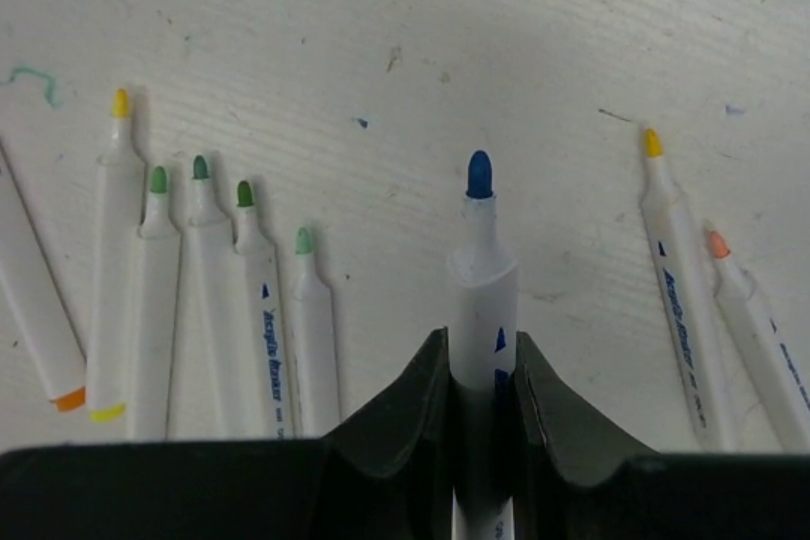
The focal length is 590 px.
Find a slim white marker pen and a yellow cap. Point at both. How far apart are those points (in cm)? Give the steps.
Slim white marker pen: pixel (674, 242), depth: about 17.2 cm
Yellow cap: pixel (120, 101), depth: about 16.7 cm
Gap in the image plane: about 16.4 cm
Depth gap = 17.2 - 16.7 = 0.5 cm
Straight-line distance = sqrt(gap in the image plane^2 + depth gap^2) = sqrt(16.4^2 + 0.5^2) = 16.4 cm
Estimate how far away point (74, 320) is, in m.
0.197
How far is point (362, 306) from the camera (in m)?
0.188
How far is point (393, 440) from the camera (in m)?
0.079
